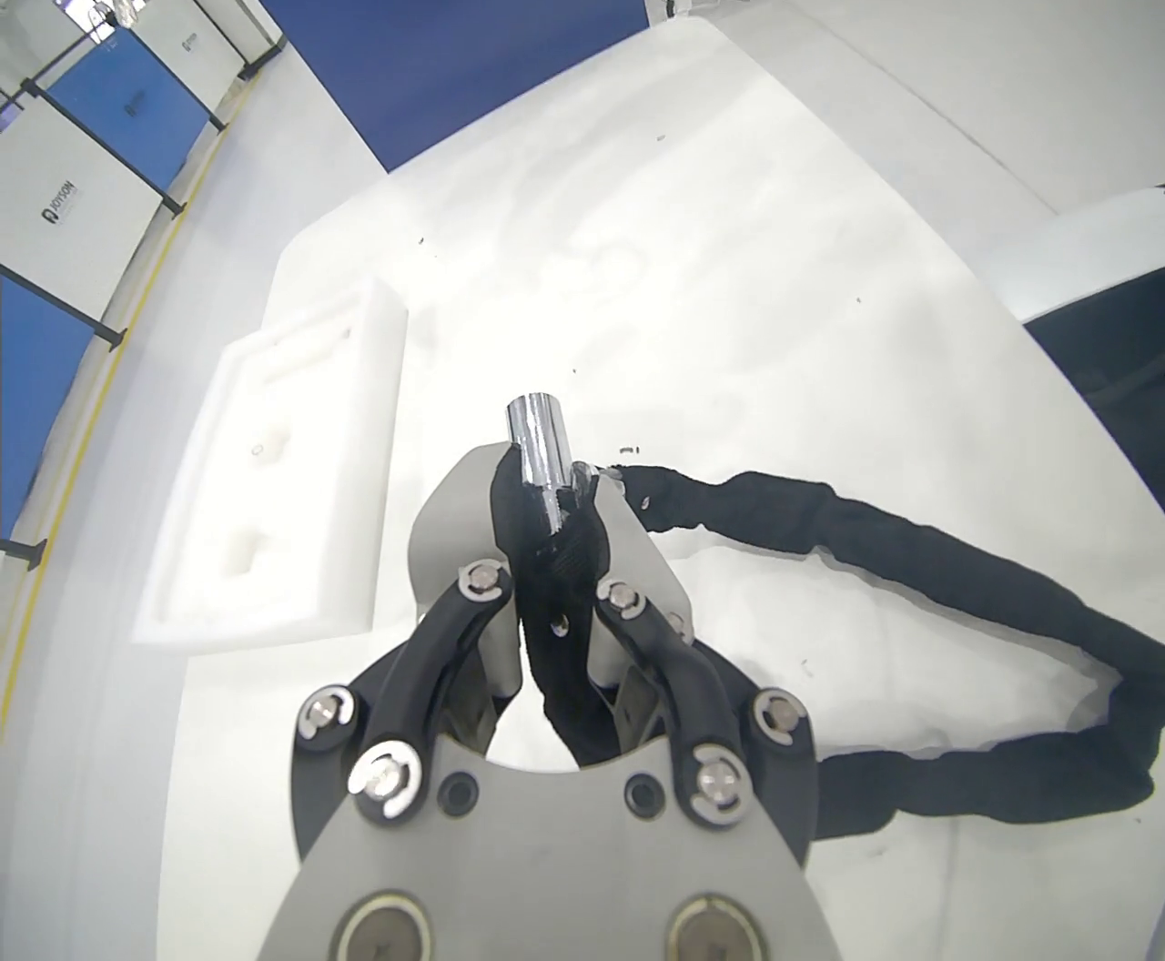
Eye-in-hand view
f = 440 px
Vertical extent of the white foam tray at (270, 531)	4.3 cm
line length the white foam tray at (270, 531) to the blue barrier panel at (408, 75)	59.0 cm
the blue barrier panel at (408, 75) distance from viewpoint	51.7 cm
